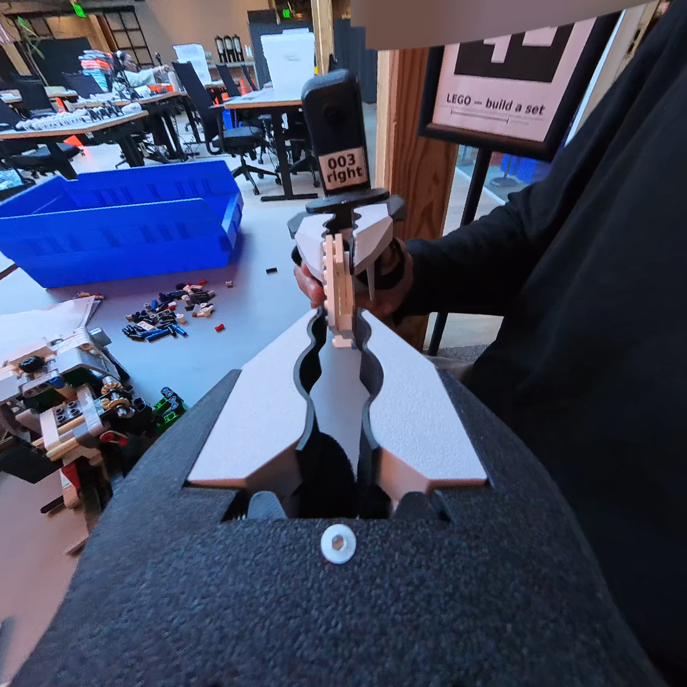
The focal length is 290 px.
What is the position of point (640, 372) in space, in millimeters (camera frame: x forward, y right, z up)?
(185, 191, -19)

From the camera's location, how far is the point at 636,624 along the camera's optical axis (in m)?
0.17

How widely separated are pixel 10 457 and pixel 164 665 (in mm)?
218

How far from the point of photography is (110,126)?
8.771 ft

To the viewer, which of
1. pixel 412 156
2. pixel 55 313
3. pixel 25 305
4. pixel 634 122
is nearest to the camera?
pixel 634 122

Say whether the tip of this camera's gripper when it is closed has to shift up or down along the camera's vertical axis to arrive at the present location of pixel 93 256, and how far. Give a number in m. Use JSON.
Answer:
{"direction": "up", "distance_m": 0.106}

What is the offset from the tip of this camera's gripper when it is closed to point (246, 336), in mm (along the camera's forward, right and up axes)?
(175, -111, -6)

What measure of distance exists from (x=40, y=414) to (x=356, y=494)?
0.760 ft

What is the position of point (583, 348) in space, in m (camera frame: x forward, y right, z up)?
(0.227, 0.189, -0.004)

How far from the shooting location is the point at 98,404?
0.692 ft

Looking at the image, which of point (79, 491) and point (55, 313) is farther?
point (55, 313)

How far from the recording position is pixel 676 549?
159mm

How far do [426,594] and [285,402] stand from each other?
54 mm

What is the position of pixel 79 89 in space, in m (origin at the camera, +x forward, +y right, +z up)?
(3.088, -2.823, 2.716)

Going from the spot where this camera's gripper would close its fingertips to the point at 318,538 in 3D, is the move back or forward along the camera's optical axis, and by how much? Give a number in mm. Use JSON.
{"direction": "back", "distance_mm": 102}

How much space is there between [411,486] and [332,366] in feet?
0.74

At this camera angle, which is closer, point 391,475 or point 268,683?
point 268,683

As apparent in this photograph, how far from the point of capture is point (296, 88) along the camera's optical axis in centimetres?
299.5

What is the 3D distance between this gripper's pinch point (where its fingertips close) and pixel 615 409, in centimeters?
20.2

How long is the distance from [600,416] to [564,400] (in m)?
0.03

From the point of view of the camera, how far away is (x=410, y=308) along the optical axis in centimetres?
35.8

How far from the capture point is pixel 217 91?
15.258ft

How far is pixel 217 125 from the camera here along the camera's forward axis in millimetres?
2602

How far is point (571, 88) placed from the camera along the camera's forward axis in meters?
0.40

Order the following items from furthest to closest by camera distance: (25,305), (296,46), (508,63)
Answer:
(296,46)
(508,63)
(25,305)

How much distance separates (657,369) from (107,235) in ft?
1.86

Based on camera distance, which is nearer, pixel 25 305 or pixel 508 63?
pixel 25 305
